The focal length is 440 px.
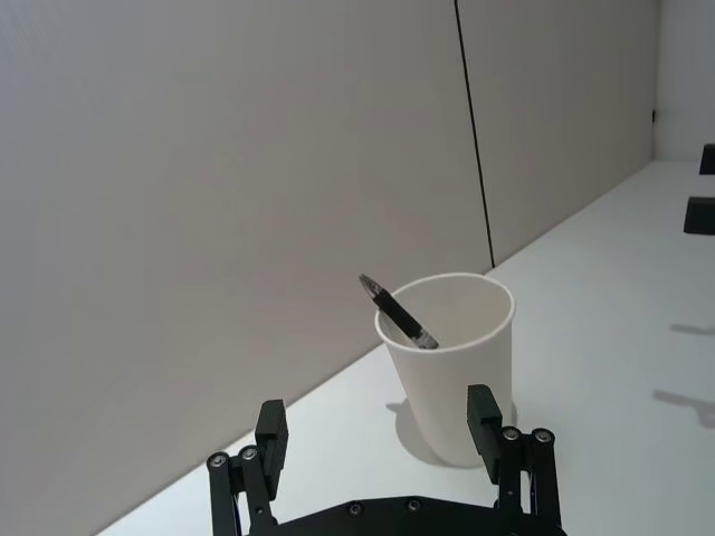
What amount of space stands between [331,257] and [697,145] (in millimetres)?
625

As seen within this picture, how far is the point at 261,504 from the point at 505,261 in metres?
0.47

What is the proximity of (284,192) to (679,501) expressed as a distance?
0.34m

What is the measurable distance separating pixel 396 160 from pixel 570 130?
293 mm

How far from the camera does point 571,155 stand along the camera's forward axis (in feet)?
1.93

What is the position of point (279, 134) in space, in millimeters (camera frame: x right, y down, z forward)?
(-64, -102, 353)

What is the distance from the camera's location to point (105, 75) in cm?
27.6

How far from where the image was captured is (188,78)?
0.999ft

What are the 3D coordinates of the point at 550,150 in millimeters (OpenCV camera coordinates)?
(244, -143, 562)

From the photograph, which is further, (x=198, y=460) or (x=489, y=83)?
(x=489, y=83)

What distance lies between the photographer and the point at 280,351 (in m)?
0.40

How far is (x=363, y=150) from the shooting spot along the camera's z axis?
402 millimetres

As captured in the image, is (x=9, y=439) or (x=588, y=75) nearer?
(x=9, y=439)

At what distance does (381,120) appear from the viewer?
1.330 ft

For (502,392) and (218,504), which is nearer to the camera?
(218,504)

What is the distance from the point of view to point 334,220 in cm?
40.0

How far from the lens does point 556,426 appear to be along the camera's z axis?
31.6 centimetres

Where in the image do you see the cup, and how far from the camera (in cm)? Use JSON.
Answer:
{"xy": [447, 369], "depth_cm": 24.8}
